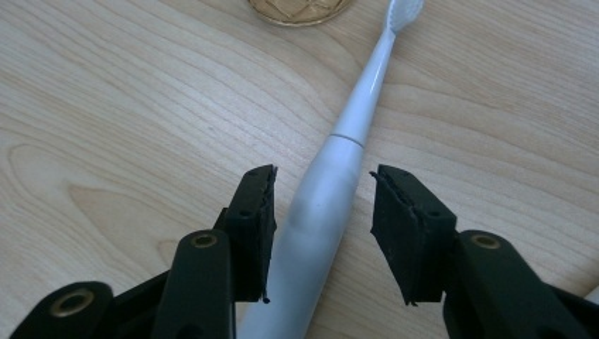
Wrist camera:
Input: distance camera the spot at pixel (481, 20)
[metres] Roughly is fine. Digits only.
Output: 0.15
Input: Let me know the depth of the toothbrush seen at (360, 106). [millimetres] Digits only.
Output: 132
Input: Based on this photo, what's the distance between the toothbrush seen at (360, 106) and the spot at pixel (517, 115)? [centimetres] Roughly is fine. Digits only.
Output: 7
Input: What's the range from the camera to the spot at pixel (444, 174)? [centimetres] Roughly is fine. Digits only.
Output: 14
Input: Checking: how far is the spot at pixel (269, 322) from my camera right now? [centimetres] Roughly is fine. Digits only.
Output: 10
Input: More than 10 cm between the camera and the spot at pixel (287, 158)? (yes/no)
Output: yes
